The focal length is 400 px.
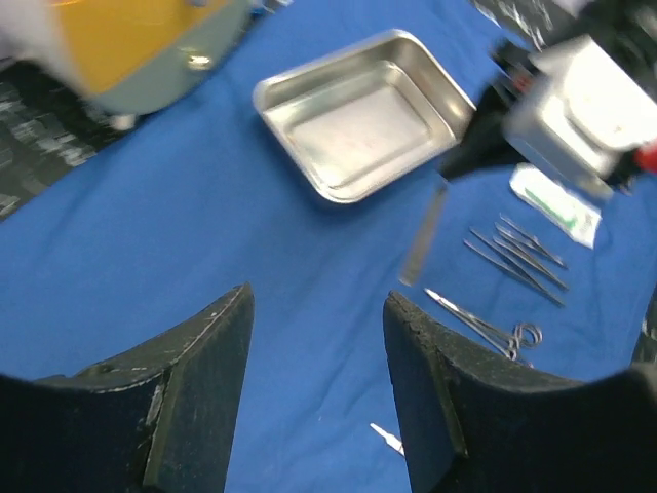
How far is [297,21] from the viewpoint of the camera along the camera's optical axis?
1.676 ft

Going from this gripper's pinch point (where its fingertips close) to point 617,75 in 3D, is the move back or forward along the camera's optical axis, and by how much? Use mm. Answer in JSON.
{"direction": "forward", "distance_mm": 21}

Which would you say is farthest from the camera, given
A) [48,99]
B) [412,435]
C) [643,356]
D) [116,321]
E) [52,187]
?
[643,356]

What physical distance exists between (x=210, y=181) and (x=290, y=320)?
0.162 metres

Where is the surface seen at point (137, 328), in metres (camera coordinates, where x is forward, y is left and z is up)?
(0.347, 0.160, -0.068)

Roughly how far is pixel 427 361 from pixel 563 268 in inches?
18.71

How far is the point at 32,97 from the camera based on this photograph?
40.0cm

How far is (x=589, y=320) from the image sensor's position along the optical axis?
0.465m

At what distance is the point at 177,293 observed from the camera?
1.197ft

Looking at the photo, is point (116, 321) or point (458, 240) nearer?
point (116, 321)

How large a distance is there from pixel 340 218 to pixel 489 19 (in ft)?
1.414

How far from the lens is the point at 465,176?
0.318m

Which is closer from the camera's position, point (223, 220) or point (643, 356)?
point (223, 220)

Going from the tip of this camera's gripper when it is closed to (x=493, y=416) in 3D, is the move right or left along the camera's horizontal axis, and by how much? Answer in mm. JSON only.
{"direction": "right", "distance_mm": 25}

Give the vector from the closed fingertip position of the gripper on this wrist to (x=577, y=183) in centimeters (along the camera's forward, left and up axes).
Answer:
(3.3, -11.9, 4.9)

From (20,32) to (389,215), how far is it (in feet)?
1.180

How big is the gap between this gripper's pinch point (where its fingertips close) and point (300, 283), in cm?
24.7

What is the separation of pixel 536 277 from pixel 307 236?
0.273 m

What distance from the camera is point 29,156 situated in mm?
379

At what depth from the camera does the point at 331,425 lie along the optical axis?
0.357 m

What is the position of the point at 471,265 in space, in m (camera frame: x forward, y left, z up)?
(0.449, -0.169, -0.018)

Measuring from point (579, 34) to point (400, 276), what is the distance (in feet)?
0.847

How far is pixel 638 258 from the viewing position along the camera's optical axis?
517 millimetres

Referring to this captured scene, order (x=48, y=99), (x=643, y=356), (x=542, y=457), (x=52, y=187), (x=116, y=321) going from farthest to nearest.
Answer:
(x=643, y=356) > (x=48, y=99) > (x=52, y=187) > (x=116, y=321) > (x=542, y=457)

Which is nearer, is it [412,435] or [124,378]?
[124,378]

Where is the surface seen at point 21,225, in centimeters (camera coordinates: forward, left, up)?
(35.2, 26.6, 2.1)

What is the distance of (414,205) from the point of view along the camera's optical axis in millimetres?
457
